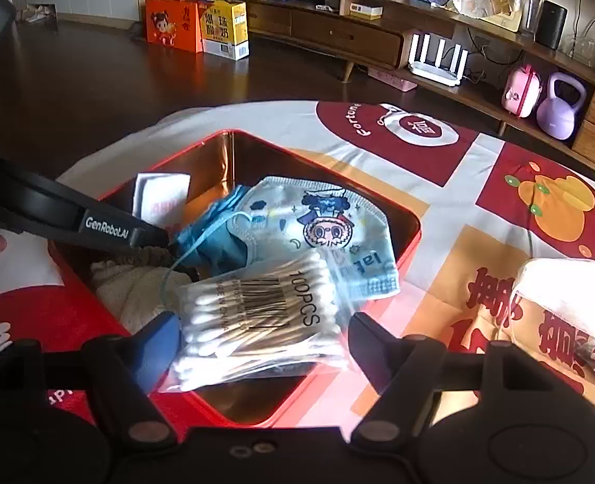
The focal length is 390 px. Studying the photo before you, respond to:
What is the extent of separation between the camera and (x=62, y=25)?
2691 mm

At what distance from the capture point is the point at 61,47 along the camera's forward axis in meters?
2.201

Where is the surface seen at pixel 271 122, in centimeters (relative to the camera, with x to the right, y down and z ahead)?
(-3.0, -14.5, 46.0)

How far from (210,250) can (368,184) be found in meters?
0.218

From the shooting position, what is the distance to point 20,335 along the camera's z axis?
8.62 inches

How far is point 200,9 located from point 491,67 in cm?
153.8

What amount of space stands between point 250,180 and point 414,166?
0.191 metres

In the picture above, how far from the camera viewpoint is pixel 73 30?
2.553 m

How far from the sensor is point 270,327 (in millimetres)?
166

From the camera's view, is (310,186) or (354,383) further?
(310,186)

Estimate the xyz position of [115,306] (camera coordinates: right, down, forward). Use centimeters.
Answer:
(-9.8, 3.6, 19.4)

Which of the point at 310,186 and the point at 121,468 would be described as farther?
the point at 310,186

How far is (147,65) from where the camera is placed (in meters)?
1.885

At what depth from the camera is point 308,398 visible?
0.612 feet

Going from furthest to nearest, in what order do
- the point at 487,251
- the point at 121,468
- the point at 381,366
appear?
1. the point at 487,251
2. the point at 381,366
3. the point at 121,468

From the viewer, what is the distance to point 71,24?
8.780ft

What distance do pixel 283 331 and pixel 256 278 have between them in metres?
0.033
